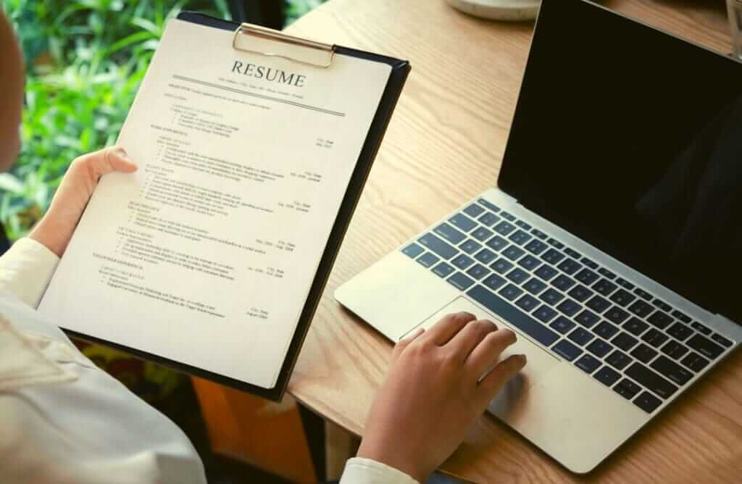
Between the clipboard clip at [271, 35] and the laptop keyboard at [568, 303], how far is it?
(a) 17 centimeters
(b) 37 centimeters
(b)
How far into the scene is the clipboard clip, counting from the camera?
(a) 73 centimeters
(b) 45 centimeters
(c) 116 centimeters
(c)
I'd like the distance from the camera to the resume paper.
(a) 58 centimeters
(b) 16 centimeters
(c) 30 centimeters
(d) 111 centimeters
(d)
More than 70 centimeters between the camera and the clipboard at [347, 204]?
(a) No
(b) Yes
(b)
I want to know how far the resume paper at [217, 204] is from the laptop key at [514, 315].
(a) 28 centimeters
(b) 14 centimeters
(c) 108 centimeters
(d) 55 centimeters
(a)
